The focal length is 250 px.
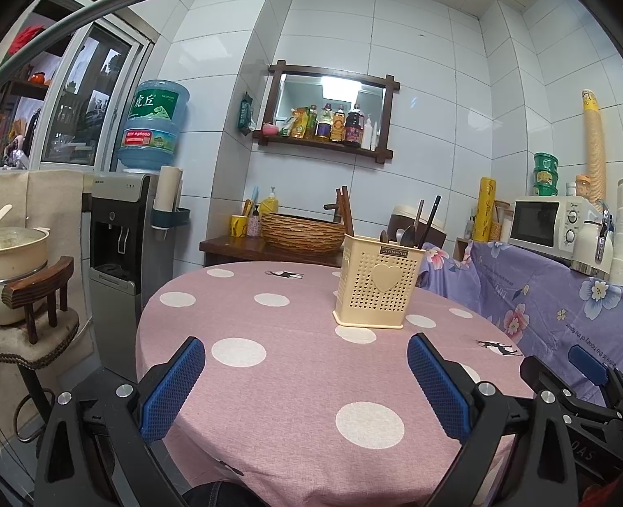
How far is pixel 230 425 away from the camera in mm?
176

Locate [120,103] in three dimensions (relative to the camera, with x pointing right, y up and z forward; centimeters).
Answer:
(-89.1, 72.3, 76.9)

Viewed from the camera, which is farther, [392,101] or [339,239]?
[392,101]

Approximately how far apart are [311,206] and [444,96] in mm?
1143

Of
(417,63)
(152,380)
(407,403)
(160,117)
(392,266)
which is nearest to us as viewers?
(152,380)

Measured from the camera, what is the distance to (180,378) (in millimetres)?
79

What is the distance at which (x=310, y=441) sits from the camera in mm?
174

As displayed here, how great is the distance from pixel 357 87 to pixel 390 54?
0.379 m

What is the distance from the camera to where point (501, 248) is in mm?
903

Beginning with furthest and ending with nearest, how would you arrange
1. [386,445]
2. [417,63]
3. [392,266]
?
[417,63] > [392,266] > [386,445]

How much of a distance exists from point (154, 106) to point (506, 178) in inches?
70.61

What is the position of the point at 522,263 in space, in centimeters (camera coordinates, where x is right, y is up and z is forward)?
(83.4, -2.9, 73.9)

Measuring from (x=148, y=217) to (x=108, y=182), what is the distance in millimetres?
245

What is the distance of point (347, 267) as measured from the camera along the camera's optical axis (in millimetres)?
425

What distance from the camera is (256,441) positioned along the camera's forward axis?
164 mm

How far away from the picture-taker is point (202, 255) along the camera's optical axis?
104.7cm

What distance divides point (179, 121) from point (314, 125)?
2.291 feet

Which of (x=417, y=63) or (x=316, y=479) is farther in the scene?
(x=417, y=63)

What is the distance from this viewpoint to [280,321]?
41.2 cm

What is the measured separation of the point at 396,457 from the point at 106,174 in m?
1.170

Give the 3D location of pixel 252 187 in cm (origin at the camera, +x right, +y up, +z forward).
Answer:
(-33.6, 38.2, 139.0)

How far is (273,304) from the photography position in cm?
47.8

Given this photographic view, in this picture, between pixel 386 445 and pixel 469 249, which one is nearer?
pixel 386 445
